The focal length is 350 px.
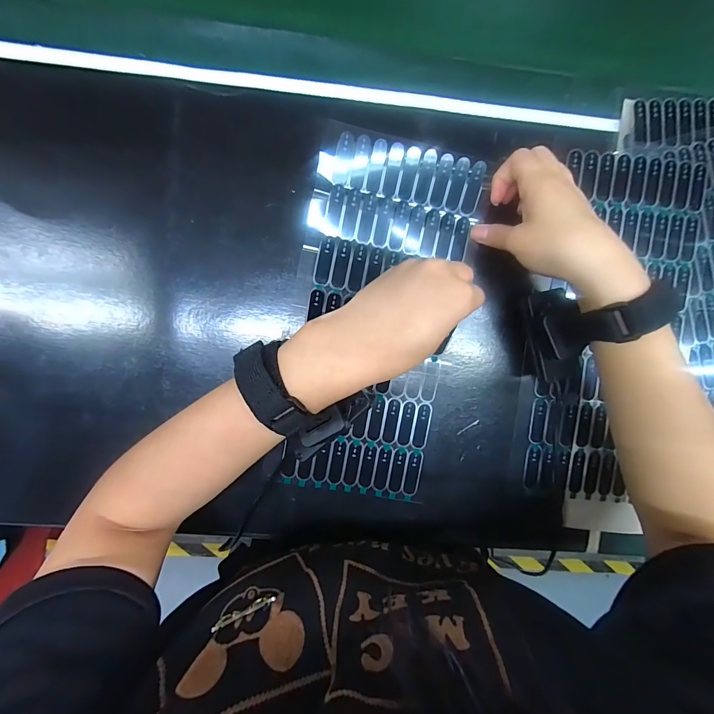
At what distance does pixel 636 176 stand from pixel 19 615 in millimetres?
496

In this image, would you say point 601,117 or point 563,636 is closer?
point 563,636

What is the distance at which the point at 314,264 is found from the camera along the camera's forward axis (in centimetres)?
27.7

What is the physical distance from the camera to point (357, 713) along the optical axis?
5.97 inches

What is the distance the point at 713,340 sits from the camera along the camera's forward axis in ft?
1.001

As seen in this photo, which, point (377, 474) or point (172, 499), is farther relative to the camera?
point (377, 474)

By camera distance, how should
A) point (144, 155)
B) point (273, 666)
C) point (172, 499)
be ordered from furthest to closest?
1. point (144, 155)
2. point (172, 499)
3. point (273, 666)

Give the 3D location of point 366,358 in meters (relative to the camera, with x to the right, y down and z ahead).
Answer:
(0.005, 0.001, 0.193)

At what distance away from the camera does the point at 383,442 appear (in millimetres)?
300

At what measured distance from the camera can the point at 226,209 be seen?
277 millimetres

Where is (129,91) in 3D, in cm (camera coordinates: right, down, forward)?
(-16.8, -19.7, 25.9)

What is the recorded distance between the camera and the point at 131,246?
27.6cm

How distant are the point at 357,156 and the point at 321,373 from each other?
0.598 ft

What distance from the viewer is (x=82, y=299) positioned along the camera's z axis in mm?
277

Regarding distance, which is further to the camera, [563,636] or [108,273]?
[108,273]

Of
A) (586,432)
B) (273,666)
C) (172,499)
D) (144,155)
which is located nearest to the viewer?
(273,666)

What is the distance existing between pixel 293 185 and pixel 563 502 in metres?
0.356

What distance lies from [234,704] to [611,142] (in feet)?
1.445

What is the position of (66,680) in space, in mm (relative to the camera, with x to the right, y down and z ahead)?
(-131, 146, 158)

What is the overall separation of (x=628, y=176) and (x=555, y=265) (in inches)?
5.67

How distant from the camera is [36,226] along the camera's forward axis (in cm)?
27.3

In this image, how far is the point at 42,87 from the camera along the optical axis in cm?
25.2

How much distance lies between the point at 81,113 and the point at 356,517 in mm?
379
